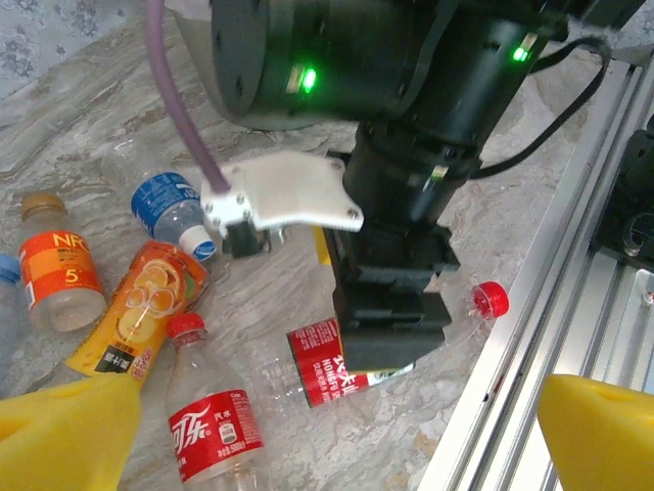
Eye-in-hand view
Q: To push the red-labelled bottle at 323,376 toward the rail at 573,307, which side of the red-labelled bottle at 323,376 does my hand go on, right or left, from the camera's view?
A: left
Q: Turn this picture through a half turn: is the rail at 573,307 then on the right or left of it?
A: left
